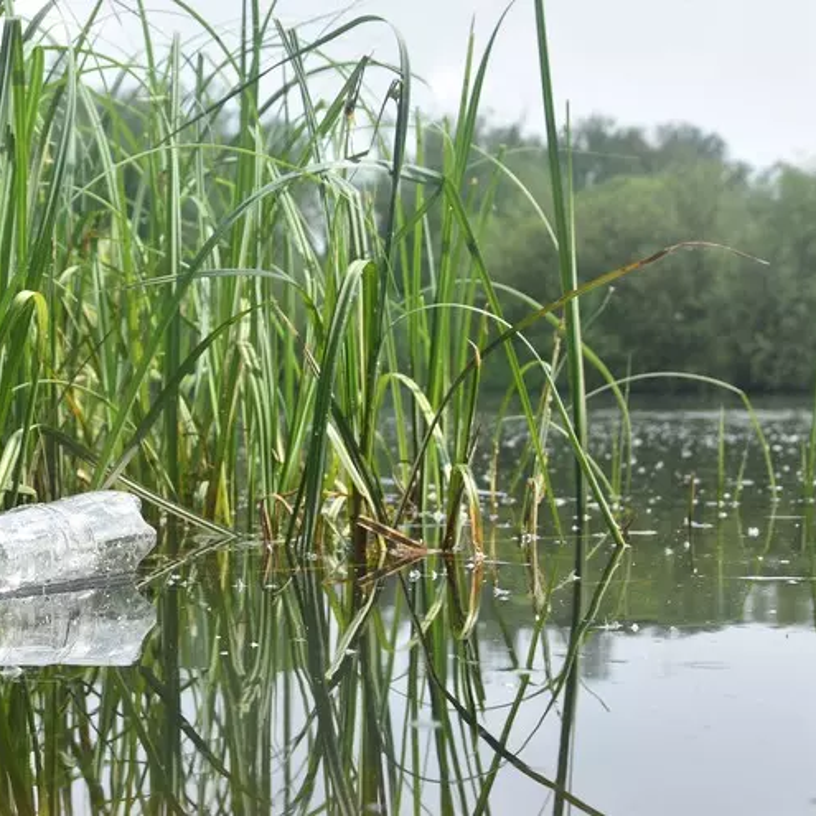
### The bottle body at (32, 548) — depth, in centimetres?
152.0 centimetres.

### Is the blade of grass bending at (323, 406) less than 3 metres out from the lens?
Yes.

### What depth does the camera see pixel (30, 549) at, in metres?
1.517 metres.

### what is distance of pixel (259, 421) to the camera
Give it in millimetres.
1716 millimetres.

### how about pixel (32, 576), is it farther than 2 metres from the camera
No.

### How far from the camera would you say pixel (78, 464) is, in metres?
1.838 metres.

